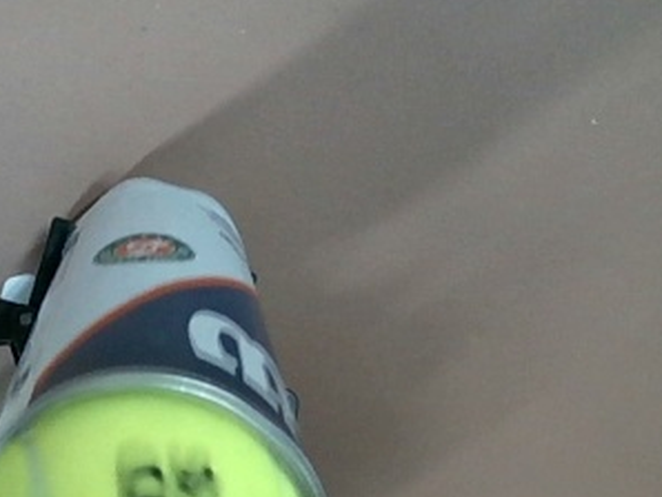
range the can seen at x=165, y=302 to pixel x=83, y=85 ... 18.7 cm
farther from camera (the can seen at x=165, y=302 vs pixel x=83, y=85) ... pixel x=83, y=85
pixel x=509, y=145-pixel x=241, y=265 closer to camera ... pixel x=241, y=265
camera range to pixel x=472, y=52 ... 36.1 cm
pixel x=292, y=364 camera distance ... 39.5 cm
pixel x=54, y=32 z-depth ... 32.9 cm
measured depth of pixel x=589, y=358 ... 42.0 cm
